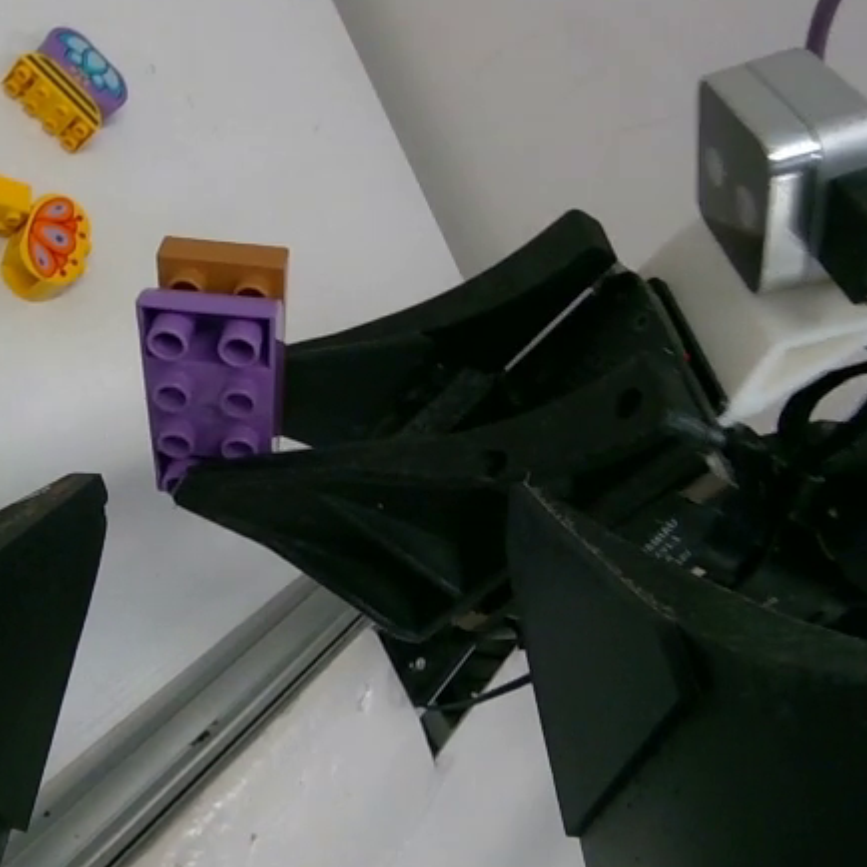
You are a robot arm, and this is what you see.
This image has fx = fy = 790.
Input: How far would the fingers have to move in a straight line to touch the glossy purple brick located at (208, 346)? A rough figure will do.
Output: 0.05 m.
